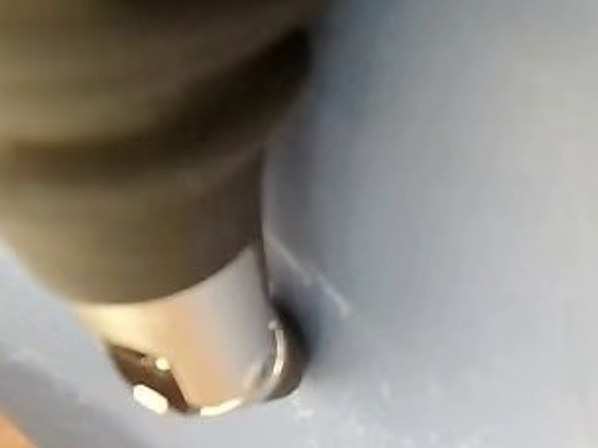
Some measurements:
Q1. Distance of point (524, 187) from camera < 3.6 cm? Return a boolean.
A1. False

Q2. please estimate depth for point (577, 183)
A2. 7.5 cm.

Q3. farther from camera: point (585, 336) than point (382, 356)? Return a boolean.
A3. False

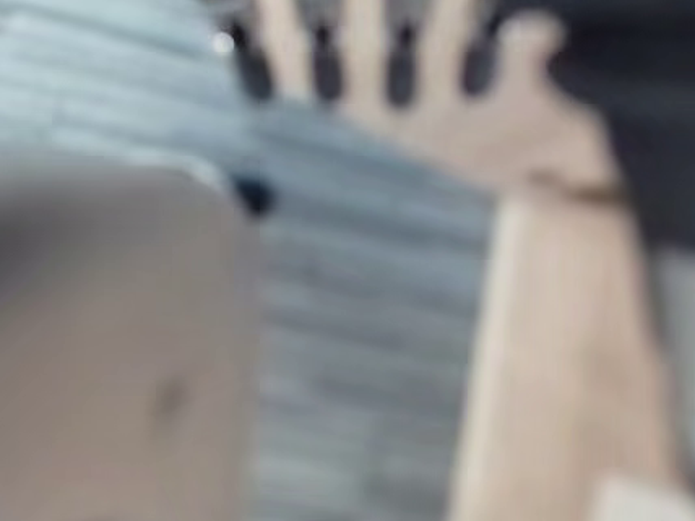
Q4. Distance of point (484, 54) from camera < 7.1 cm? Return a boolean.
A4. False

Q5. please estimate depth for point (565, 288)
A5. 46.0 cm.

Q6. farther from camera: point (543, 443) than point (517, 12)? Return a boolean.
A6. True

